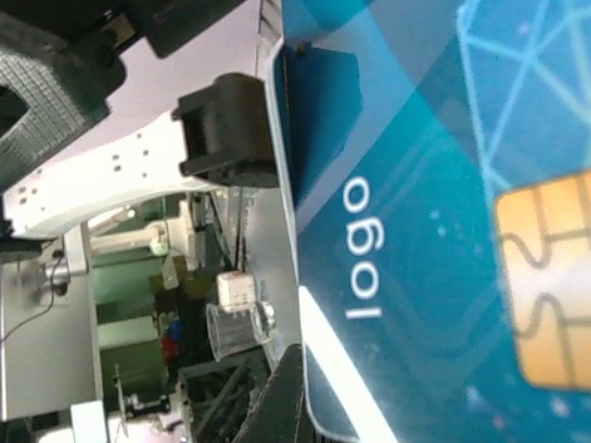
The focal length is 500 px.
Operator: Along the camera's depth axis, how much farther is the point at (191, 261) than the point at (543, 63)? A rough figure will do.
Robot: ~57in
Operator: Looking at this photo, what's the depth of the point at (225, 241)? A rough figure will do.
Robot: ~44in
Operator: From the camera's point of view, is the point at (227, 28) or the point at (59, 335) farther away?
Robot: the point at (59, 335)
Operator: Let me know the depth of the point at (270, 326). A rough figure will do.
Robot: ~32in
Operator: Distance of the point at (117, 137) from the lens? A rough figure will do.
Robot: ~28in
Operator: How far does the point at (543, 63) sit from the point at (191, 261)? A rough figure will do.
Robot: ~59in
